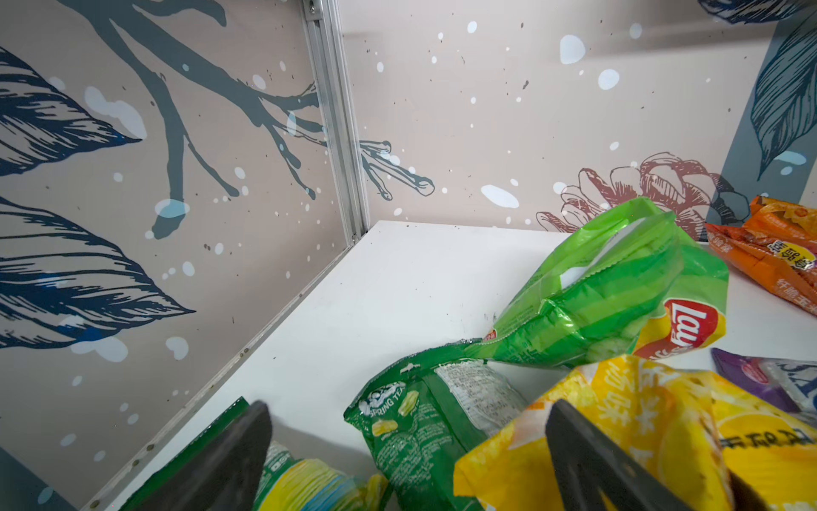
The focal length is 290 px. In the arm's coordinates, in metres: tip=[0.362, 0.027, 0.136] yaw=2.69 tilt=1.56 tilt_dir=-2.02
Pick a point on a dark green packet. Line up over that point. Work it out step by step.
Dark green packet: pixel (424, 424)
Where the gripper would land: below the image
Offset right in the image: about 0.006 m
Offset up in the image: about 0.051 m
Image right, in the arm's axes = (cos(yaw), sin(yaw)) = (cos(2.69), sin(2.69)) = (-0.900, 0.436)
Image up, in the arm's axes = (-sin(yaw), cos(yaw)) = (-0.436, -0.900)
Move = offset right * image right + offset up * image up = 0.006 * (-0.900, 0.436) + 0.051 * (-0.436, -0.900) = (-0.028, -0.043) m
New position = tip + move = (0.362, 0.027) + (-0.028, -0.043) = (0.334, -0.016) m
Distance to move = sqrt((-0.028)^2 + (-0.043)^2) = 0.051 m
Lined up before moving (within 0.02 m)? 0.051 >= 0.02, so no
